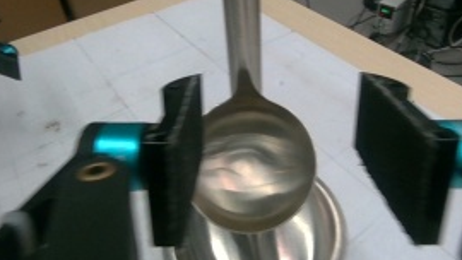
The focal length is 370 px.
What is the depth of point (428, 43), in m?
1.59
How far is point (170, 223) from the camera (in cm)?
7.7
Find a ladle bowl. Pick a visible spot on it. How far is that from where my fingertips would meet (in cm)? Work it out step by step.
Where the fingertips would meet: pixel (271, 111), depth ≈ 11.2 cm
Ladle bowl: pixel (252, 163), depth ≈ 19.5 cm
Ahead = object depth − fingertip depth = 19.5 − 11.2 = 8.3 cm
Right of the fingertips ≈ -0.4 cm
Down from the fingertips ≈ 3.2 cm
Total distance = √(ahead² + right² + down²) = √(8.3² + (-0.4)² + 3.2²) = 8.9 cm
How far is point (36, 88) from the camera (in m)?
0.47
